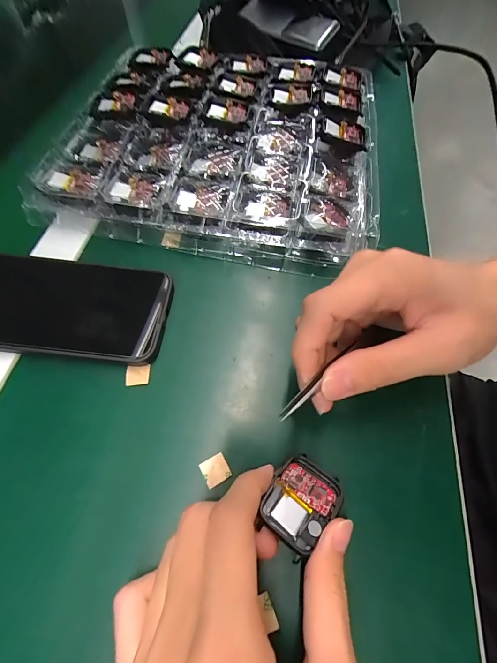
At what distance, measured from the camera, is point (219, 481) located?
0.184 metres

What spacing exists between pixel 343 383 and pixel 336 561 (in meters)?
0.084

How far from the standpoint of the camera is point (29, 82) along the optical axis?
676mm

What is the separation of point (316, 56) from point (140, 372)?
0.403 metres

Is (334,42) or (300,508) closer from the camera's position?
(300,508)

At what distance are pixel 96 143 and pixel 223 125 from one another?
0.121 meters

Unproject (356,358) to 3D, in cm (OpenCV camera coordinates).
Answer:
(5.7, 1.4, 16.4)

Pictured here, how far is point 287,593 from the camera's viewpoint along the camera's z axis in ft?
0.528

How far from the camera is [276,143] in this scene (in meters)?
0.292

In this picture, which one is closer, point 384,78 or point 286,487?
point 286,487

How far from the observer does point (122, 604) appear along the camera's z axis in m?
0.140

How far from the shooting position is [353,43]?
0.381 metres

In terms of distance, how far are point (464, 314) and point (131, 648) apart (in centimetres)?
21.9

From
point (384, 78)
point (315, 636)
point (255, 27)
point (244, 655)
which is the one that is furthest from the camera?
point (384, 78)

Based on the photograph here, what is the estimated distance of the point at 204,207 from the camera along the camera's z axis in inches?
9.74

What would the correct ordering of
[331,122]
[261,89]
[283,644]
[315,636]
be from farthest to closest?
[261,89], [331,122], [283,644], [315,636]

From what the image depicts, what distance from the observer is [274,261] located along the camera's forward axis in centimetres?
25.5

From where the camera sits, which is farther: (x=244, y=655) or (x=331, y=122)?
(x=331, y=122)

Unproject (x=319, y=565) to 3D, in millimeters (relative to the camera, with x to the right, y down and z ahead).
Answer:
(33, 110, 146)

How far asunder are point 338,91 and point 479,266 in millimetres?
242

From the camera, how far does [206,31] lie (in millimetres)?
416

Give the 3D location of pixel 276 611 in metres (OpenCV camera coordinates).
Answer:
(0.014, 0.141, 0.156)

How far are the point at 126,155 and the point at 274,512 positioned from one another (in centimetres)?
30.2
